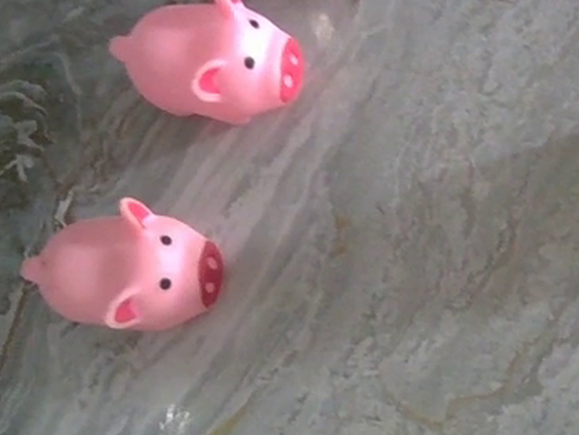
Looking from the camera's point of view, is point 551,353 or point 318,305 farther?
point 318,305

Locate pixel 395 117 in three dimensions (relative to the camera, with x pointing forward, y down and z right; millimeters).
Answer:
(179, -27, 29)

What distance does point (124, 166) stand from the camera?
0.693 ft

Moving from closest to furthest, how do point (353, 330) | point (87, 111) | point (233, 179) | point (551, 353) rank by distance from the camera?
1. point (551, 353)
2. point (353, 330)
3. point (233, 179)
4. point (87, 111)

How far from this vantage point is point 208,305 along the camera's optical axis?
179 mm

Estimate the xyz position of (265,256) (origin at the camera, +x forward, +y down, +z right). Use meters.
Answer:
(0.185, 0.011, -0.006)

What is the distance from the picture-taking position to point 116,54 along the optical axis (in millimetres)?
193

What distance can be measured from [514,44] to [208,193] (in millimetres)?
95

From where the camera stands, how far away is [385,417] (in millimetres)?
162

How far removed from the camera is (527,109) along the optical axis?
0.543 ft

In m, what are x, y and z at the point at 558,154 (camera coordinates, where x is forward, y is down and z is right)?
(0.159, -0.016, 0.068)

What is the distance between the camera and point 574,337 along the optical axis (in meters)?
0.15

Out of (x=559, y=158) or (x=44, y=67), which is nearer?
(x=559, y=158)

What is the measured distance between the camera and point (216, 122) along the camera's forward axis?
0.20 metres

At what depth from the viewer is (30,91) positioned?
0.23m

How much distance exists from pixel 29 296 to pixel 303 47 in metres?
0.11

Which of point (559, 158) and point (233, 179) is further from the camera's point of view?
point (233, 179)

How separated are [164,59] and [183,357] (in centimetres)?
8.1

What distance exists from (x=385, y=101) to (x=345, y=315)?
60mm

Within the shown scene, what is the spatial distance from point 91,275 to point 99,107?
6.8cm

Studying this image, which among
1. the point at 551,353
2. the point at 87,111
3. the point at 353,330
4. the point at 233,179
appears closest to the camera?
the point at 551,353

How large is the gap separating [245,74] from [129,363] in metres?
0.09

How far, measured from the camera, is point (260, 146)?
7.64 inches
